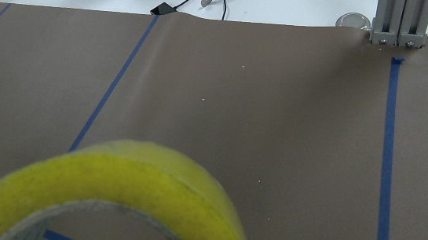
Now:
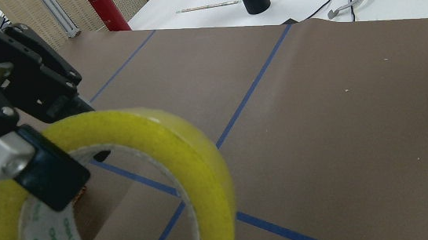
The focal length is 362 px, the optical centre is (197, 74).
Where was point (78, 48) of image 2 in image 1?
out of view
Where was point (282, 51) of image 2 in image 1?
[146, 47]
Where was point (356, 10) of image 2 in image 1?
[228, 0]
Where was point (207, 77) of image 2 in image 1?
[63, 71]
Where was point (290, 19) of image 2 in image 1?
[164, 3]
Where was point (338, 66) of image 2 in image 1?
[199, 70]
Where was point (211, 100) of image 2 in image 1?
[65, 100]
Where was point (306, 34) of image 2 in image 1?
[172, 31]
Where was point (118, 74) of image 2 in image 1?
out of view
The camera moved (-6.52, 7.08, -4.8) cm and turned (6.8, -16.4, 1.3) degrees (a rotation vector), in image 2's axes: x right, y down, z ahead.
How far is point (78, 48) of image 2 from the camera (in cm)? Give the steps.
Same point in image 1: out of view, so can't triangulate
Depth by eye ≈ 114.6 cm
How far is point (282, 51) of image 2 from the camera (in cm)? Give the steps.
Same point in image 1: (146, 47)
Lens distortion: small
Corrected for the turn = (146, 47) rotated by (-6.8, 16.4, -1.3) degrees = (250, 90)
Disparity in y = 90 − 51 = 39 px
Pixels from centre = 90 − 74 = 16 px
Depth = (focal length × move down − pixels from centre × move ahead) ÷ disparity = (362 × 7.08 − 16 × (-4.8)) ÷ 39 = (2562.96 − (-76.8)) ÷ 39 = 2639.76 ÷ 39 = 67.7 cm
